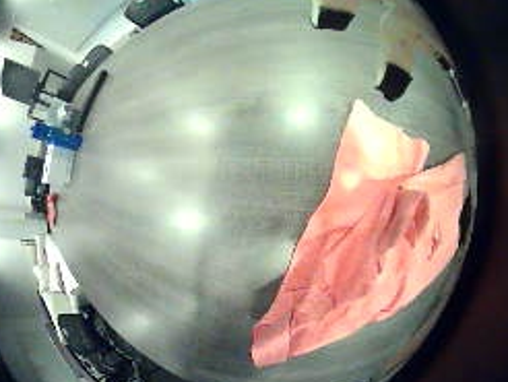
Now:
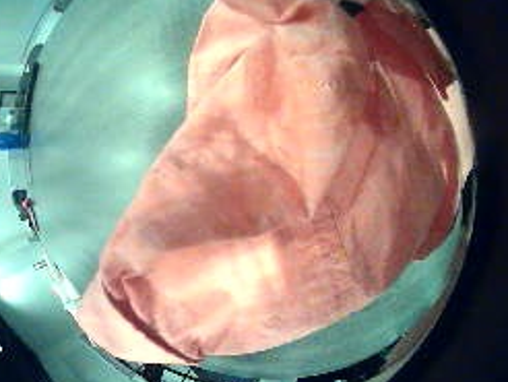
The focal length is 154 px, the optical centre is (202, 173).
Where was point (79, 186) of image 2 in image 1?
[166, 241]
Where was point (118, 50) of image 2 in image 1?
[245, 158]
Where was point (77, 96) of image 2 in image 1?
[184, 165]
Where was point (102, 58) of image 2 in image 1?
[224, 151]
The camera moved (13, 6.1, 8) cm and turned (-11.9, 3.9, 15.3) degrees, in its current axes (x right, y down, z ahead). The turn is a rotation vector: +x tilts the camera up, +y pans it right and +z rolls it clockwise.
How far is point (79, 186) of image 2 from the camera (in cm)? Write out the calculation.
Same point in image 1: (166, 241)
Lens distortion: too large to triangulate
Depth: about 19.3 cm
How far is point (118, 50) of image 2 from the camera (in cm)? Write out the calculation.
Same point in image 1: (245, 158)
Lens distortion: too large to triangulate
Depth: about 13.2 cm
